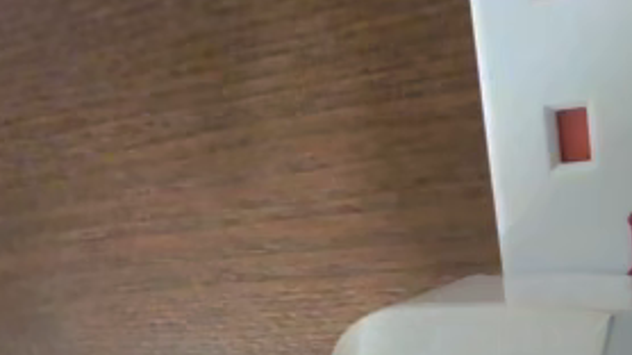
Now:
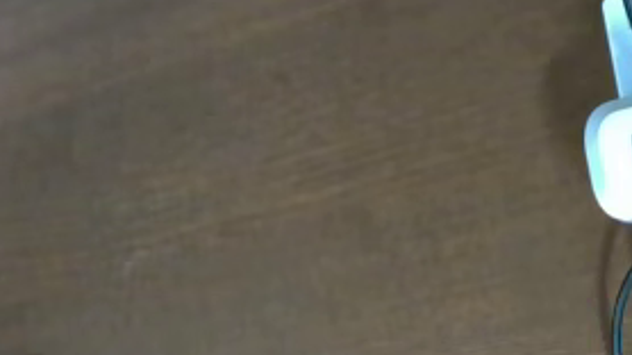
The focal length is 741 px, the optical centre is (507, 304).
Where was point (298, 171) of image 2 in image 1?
out of view
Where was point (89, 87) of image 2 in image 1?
out of view
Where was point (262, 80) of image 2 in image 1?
out of view
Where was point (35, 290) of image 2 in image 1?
out of view
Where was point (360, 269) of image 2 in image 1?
out of view
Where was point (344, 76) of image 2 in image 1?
out of view
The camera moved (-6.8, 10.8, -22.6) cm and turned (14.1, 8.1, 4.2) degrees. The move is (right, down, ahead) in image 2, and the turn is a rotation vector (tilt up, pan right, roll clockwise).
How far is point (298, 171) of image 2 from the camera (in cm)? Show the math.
Match in image 1: out of view, so can't triangulate
Estimated depth ≈ 40.2 cm
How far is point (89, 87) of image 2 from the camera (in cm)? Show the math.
Match in image 1: out of view, so can't triangulate
Estimated depth ≈ 43.5 cm
